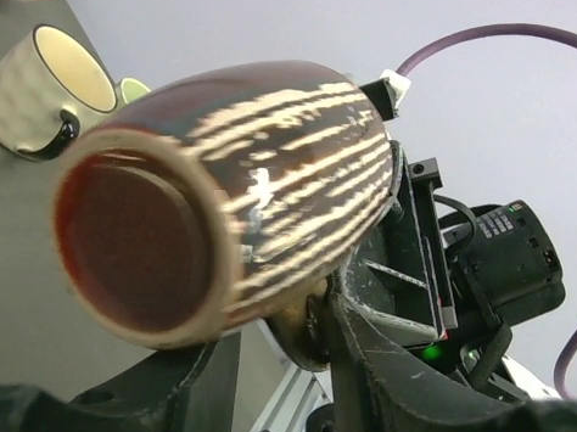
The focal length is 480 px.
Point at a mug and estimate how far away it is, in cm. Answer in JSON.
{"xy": [208, 202], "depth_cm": 8.9}
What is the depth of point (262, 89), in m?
0.106
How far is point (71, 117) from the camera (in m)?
0.382
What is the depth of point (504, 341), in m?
0.304
